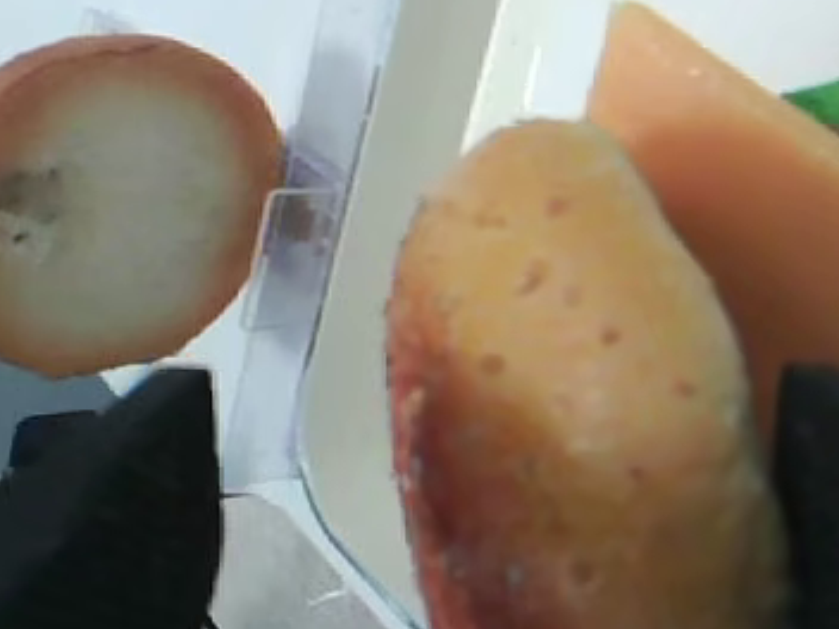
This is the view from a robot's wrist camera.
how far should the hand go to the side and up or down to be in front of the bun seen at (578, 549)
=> right: 0.8 centimetres, down: 0.0 centimetres
